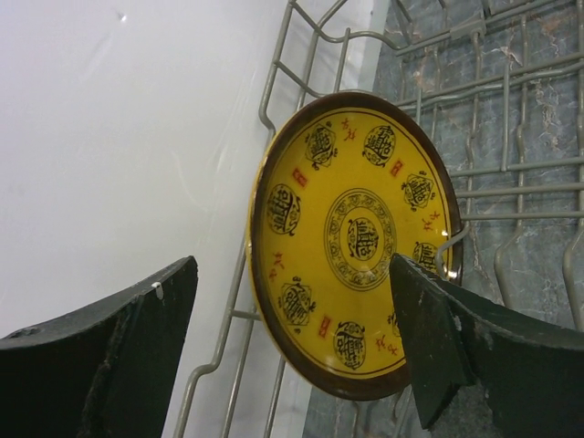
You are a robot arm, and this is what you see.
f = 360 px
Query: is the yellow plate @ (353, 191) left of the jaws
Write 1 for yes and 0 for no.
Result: 0
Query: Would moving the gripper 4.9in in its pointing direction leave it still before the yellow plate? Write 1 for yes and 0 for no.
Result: 0
